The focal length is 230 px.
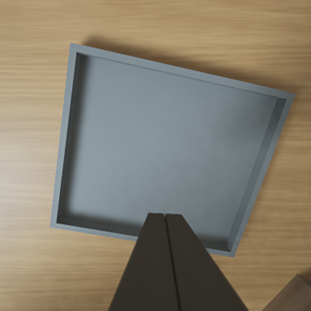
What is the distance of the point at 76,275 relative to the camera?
0.19 m

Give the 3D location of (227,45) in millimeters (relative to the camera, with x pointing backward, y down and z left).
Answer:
(-146, -69, -45)

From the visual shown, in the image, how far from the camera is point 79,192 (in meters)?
0.16

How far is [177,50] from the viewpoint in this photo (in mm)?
145

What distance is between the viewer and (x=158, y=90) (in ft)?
0.48

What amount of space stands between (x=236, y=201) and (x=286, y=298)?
10.1 cm

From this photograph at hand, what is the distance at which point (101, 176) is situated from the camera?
0.16 m

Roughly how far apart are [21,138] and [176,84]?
111 millimetres

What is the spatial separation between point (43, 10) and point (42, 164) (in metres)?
0.10

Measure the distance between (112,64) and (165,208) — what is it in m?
0.11

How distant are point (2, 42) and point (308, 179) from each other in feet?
0.76

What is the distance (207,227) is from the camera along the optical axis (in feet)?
0.58

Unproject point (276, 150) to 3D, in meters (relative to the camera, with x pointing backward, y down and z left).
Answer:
(-0.168, -0.004, -0.087)

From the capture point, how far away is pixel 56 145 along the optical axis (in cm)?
15.5

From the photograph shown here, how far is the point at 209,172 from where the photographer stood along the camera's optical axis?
0.544 ft

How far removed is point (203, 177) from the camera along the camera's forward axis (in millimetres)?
167

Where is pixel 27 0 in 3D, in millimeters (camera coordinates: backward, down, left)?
(-130, -92, 75)
